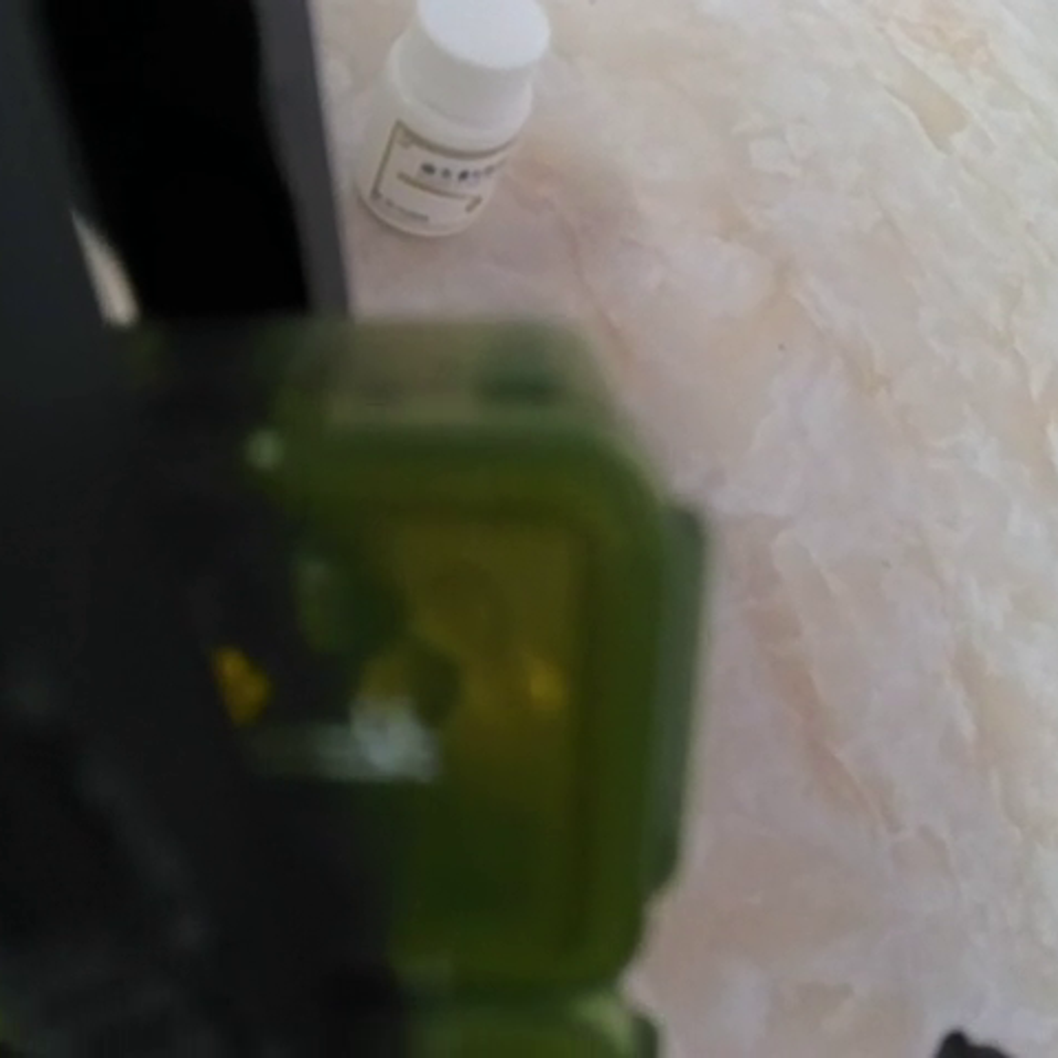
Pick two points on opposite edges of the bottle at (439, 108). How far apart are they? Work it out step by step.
Actual span ~ 3.2 cm
Endpoints: (375, 91), (518, 129)
Span in pixels = sqrt((518 - 375)**2 + (129 - 91)**2) = 148 px
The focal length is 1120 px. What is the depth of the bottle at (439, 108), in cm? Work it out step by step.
Depth = focal length * actual span / span in pixels = 1120 * 3.2 / 148 = 24.2 cm
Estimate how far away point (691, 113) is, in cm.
31.1
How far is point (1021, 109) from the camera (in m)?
0.367
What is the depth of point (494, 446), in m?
0.039
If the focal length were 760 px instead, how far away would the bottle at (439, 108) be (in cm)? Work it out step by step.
Depth = focal length * actual span / span in pixels = 760 * 3.2 / 148 = 16.4 cm
